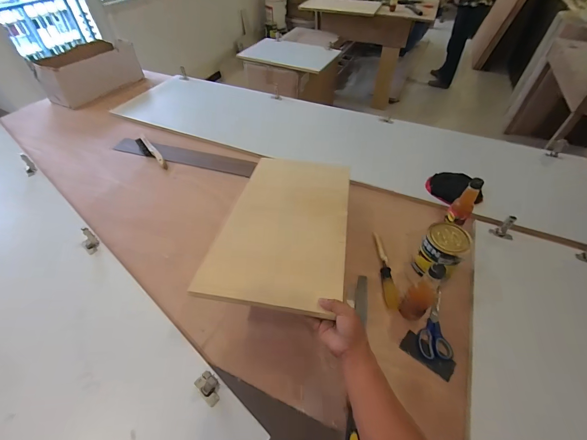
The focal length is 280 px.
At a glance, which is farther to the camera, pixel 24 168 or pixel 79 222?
pixel 24 168

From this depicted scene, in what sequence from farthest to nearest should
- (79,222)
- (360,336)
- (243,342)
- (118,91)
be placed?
1. (118,91)
2. (79,222)
3. (243,342)
4. (360,336)

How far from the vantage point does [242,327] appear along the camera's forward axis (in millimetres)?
676

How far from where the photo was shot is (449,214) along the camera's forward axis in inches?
32.96

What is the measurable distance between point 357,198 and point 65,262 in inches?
35.68

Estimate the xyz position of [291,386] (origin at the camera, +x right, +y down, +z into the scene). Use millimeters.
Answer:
(-3, 351, 599)

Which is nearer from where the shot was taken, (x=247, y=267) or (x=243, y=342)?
(x=247, y=267)

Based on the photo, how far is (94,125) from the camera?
124.3 cm

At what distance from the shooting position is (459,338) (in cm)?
65.3

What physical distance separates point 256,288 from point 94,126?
1163 mm

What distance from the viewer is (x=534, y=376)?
597mm

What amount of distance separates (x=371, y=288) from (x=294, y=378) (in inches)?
11.25

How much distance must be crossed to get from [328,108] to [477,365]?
1.174m

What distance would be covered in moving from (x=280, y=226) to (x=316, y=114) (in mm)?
943

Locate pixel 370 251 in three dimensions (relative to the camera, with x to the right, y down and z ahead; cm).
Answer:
(22.2, 9.1, 81.8)

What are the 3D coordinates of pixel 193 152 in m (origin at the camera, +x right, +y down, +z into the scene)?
(-0.411, -0.277, 1.169)

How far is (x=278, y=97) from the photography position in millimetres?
1453

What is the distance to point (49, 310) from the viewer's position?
66.4 cm

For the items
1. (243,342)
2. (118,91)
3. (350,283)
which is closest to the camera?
(243,342)

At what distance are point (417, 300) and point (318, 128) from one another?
1.011 metres

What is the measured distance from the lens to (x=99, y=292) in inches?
28.29

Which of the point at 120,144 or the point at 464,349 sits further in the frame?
the point at 120,144

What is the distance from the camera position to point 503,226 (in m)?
0.832
